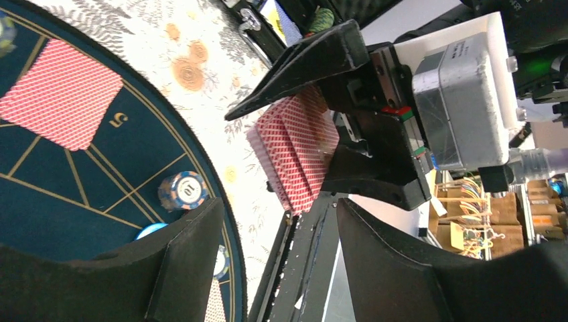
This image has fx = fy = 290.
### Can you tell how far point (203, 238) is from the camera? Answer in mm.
~112 millimeters.

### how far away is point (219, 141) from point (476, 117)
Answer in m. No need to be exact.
~0.33 meters.

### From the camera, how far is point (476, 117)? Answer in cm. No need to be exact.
~10 centimeters.

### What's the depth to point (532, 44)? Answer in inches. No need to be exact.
~6 inches.

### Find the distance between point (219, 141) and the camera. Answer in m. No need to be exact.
~0.39 meters.

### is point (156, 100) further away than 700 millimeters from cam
Nope.

